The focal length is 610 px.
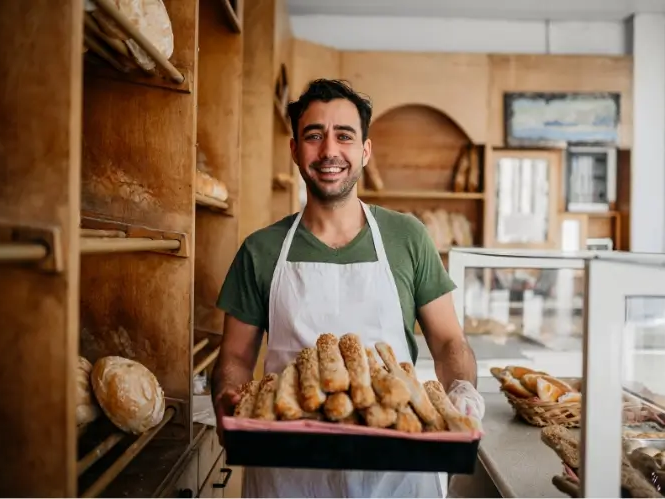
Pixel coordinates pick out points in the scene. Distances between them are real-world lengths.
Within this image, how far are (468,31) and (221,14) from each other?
267 cm

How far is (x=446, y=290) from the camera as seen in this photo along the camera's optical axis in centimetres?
175

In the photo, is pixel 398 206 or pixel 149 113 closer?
pixel 149 113

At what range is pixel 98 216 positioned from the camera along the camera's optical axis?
160 cm

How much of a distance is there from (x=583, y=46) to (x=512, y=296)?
188 centimetres

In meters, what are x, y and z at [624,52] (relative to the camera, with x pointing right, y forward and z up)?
(2.07, 4.34, 1.40)

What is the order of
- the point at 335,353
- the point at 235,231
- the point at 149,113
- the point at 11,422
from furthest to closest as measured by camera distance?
the point at 235,231
the point at 149,113
the point at 335,353
the point at 11,422

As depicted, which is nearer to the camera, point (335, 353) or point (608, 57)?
point (335, 353)

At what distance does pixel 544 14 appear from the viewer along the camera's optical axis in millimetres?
4259

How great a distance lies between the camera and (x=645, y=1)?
401 centimetres

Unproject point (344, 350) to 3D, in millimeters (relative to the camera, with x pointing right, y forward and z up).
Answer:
(24, 1200, -199)

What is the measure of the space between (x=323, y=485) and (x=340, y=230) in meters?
0.73

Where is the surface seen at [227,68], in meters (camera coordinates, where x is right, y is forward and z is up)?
(-0.39, 2.26, 0.67)

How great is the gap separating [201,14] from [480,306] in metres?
2.67

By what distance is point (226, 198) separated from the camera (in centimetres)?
223

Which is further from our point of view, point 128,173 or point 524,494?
point 128,173

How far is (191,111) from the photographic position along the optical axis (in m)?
1.59

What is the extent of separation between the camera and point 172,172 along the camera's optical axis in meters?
1.59

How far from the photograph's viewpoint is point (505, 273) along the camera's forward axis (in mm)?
4129

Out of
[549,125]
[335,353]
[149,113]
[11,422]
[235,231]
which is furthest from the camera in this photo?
[549,125]

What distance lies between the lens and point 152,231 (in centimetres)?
154

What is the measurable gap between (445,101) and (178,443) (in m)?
3.05

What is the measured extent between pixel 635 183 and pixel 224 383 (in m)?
3.69
